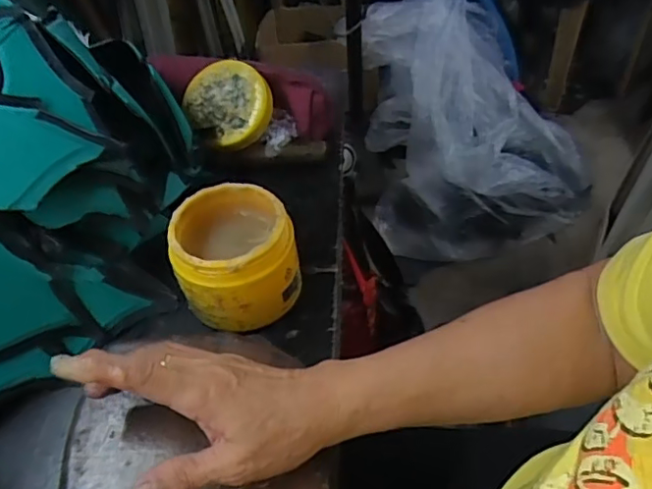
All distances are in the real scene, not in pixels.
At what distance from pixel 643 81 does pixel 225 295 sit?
164.4cm

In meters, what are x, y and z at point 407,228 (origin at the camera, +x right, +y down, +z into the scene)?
(0.204, -0.041, 1.443)

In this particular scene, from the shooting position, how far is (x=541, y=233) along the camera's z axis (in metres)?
1.45

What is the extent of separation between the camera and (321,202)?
0.56m

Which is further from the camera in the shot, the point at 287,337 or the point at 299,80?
the point at 299,80

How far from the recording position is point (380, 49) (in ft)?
5.00

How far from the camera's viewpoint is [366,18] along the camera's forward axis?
4.760 feet

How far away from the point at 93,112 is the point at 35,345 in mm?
181

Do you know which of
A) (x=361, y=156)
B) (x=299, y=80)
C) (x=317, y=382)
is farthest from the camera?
(x=361, y=156)

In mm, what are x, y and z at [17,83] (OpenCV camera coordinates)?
(-220, -114, 409)

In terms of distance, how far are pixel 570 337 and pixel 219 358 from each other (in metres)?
0.22

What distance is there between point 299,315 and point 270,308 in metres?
0.04

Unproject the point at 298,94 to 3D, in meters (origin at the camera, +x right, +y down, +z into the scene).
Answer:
(-0.028, -0.154, 0.591)

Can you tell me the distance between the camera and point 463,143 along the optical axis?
140.3cm

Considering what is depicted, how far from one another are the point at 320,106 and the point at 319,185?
83mm

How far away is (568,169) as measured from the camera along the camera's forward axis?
4.702ft

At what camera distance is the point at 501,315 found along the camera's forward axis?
15.19 inches

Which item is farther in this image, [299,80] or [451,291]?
[451,291]

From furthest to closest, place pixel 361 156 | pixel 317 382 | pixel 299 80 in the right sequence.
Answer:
pixel 361 156 → pixel 299 80 → pixel 317 382

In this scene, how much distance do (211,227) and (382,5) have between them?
1.24 m

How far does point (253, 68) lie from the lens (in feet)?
1.90

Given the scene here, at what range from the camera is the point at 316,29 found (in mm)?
1941
